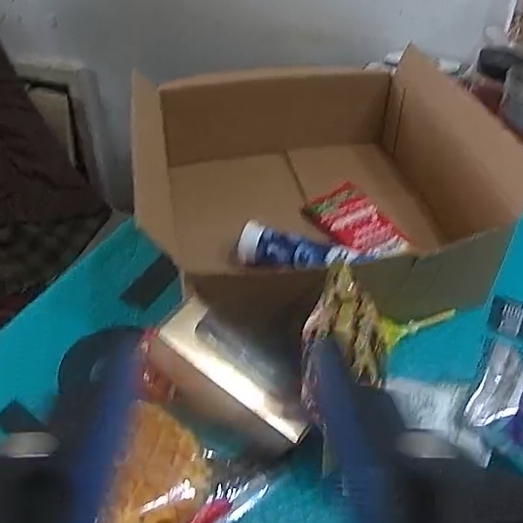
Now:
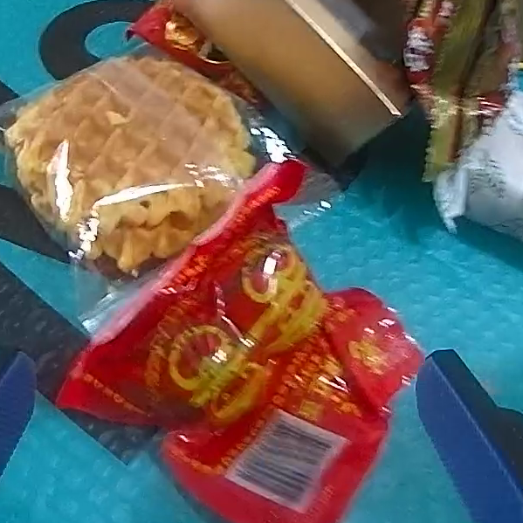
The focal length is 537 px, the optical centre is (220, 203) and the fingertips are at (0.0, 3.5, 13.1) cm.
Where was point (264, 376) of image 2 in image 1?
out of view
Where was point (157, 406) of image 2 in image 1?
out of view
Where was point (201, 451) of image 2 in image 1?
out of view
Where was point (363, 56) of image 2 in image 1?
[270, 404]
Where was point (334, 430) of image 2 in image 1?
out of view
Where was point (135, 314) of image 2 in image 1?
out of view
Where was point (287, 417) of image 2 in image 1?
out of view
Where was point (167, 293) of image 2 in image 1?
out of view
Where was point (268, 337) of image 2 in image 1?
out of view
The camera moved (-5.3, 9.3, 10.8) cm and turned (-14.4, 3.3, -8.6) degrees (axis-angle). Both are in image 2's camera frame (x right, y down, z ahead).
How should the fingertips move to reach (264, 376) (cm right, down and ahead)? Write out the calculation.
Match in image 1: out of view, so can't triangulate
Depth ~ 14.3 cm
Right of the camera ~ 1.2 cm
Down from the camera ~ 4.8 cm
From the fingertips = (right, down, depth) - fingertips = (1.2, 4.8, 14.3) - (0.0, 3.5, 13.1) = (1.2, 1.3, 1.2) cm
Would closing now pinch that exact spot? maybe
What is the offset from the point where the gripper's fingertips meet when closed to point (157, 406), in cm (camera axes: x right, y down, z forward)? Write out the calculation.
Match in image 1: out of view, so can't triangulate
Depth ~ 13.5 cm
Right of the camera ~ -1.7 cm
Down from the camera ~ 5.4 cm
From the fingertips = (right, down, depth) - fingertips = (-1.7, 5.4, 13.5) - (0.0, 3.5, 13.1) = (-1.7, 1.9, 0.4) cm
Would closing now pinch that exact spot? no
